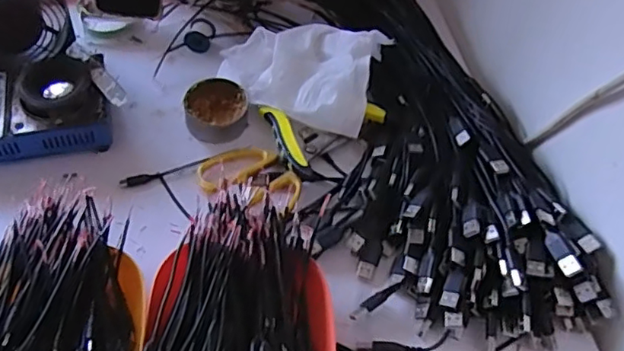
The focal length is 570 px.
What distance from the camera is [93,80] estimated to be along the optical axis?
0.508 metres

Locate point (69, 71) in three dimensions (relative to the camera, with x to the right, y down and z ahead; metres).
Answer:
(-0.230, -0.099, 0.513)

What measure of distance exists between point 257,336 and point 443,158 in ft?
0.761

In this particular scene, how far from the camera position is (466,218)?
0.487 metres

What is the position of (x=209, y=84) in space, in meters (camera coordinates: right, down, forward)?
(-0.106, -0.093, 0.575)

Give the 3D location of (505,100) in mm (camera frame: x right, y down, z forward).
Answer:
(188, -75, 603)

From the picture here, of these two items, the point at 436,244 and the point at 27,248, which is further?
the point at 436,244

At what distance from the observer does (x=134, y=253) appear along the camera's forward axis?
1.559ft

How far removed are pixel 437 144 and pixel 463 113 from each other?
0.178ft

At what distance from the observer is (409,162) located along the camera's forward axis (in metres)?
0.528

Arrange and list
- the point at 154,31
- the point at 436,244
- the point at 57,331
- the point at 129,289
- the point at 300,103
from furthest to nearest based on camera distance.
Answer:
the point at 154,31, the point at 300,103, the point at 436,244, the point at 129,289, the point at 57,331

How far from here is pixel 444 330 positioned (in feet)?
1.493

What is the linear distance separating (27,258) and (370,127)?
33.3cm

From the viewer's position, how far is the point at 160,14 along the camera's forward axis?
0.622m

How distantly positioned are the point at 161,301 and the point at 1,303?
0.115m

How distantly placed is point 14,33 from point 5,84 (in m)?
0.072

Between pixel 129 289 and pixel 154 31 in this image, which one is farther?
pixel 154 31

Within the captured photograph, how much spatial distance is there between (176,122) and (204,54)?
0.102 m

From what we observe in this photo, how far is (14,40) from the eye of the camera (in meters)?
0.558

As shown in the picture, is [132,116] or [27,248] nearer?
[27,248]

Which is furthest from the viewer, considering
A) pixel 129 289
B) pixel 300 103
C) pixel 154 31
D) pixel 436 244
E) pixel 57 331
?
pixel 154 31

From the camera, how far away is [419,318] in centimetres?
46.9

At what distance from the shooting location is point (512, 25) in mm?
592
